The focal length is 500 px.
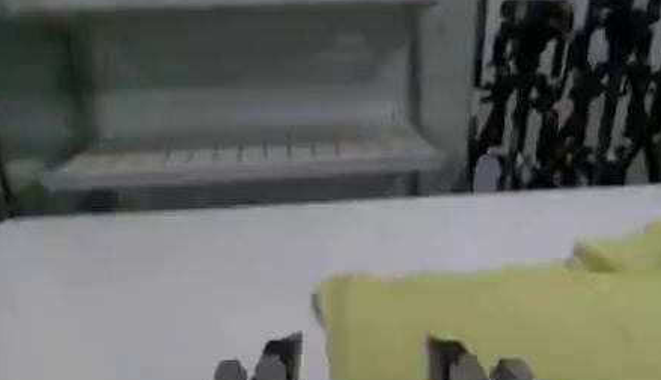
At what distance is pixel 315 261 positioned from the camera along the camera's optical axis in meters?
0.52

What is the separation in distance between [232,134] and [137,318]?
0.96 meters

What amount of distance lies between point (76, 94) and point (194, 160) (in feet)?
1.54

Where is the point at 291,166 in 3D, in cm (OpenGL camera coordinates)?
(-8.7, 5.0, -111.4)

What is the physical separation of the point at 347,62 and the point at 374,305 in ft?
3.60

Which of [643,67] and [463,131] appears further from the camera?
[643,67]

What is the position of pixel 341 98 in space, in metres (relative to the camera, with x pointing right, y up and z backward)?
(0.031, 0.260, -1.461)

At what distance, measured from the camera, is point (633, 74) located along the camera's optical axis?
4.356 ft

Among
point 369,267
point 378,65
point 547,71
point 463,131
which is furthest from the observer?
point 378,65

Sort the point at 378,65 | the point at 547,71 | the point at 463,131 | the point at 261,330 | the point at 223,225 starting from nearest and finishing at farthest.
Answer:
the point at 261,330 < the point at 223,225 < the point at 463,131 < the point at 547,71 < the point at 378,65

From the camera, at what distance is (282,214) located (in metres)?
0.65

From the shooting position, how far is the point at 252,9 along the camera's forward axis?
136.9 centimetres

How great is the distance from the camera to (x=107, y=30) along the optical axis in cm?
134.3

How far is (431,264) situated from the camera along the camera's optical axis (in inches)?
19.87

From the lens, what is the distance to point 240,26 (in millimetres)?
1378

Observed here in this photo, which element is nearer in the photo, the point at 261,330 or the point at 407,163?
the point at 261,330

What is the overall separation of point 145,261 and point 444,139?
0.83 metres

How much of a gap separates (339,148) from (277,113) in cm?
32.3

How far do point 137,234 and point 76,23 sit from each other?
3.172ft

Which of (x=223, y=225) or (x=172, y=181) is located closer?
(x=223, y=225)

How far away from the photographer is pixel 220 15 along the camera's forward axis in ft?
4.49

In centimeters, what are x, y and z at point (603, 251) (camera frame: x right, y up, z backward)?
(28.1, -6.3, -50.5)

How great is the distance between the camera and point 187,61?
4.551 feet
